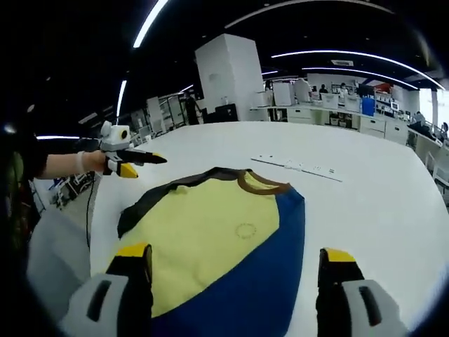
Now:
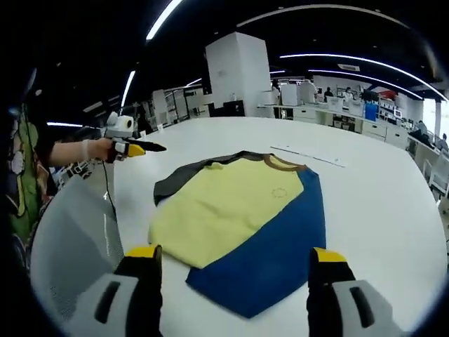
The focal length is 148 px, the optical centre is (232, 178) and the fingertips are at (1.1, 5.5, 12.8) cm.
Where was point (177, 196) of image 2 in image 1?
[134, 231]
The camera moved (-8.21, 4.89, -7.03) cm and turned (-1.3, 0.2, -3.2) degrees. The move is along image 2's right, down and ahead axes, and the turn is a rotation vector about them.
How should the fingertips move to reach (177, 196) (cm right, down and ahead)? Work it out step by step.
Same point in image 1: (134, 231)
Lens distortion: too large to triangulate
Depth by eye ≈ 30.8 cm
Right of the camera ≈ -12.1 cm
Down from the camera ≈ 4.0 cm
From the fingertips = (right, down, depth) - fingertips = (-12.1, 4.0, 30.8) - (1.1, 5.5, 12.8) = (-13.2, -1.5, 18.0) cm
Would closing now pinch that exact spot? no
